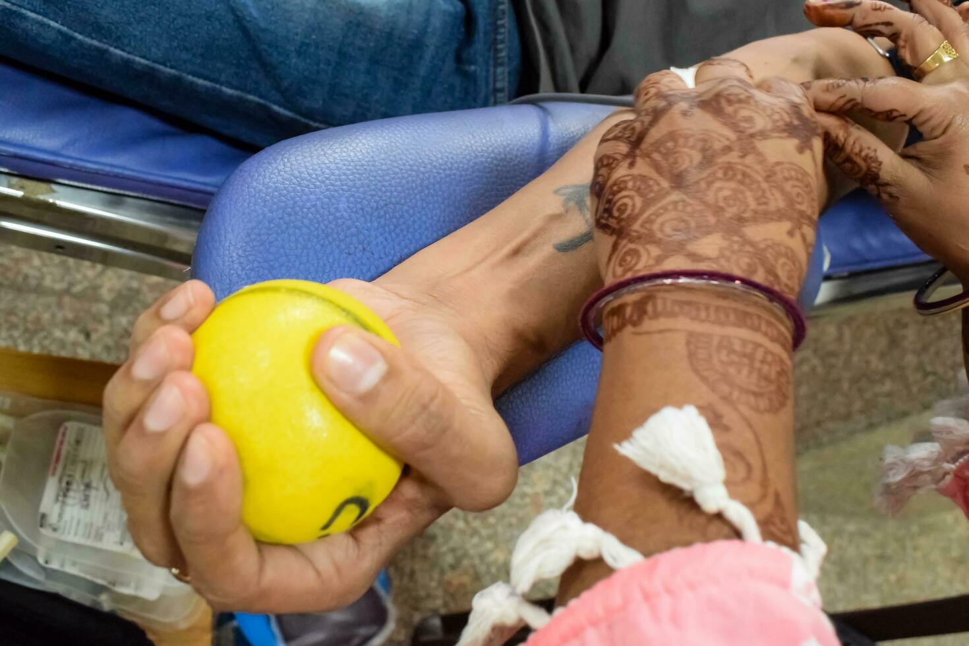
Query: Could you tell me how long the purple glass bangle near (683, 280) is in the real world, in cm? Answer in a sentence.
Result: Measured end to end, the purple glass bangle near (683, 280) is approximately 6.0 centimeters.
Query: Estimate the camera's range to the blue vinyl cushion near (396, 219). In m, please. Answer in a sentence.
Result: Measured from the camera, the blue vinyl cushion near (396, 219) is 0.373 meters away.
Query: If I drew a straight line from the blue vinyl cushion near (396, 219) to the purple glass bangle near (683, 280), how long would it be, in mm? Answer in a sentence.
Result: The blue vinyl cushion near (396, 219) and the purple glass bangle near (683, 280) are 148 millimeters apart.
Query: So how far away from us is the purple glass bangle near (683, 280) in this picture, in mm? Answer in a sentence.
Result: The depth of the purple glass bangle near (683, 280) is 259 millimeters.
